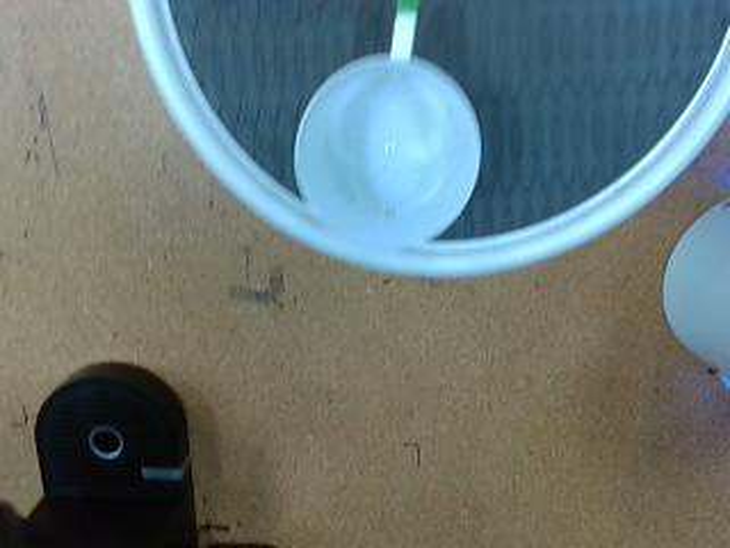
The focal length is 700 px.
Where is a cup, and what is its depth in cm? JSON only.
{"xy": [391, 142], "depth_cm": 33.8}
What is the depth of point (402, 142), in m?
0.338
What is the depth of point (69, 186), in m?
0.546
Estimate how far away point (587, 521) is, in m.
0.614
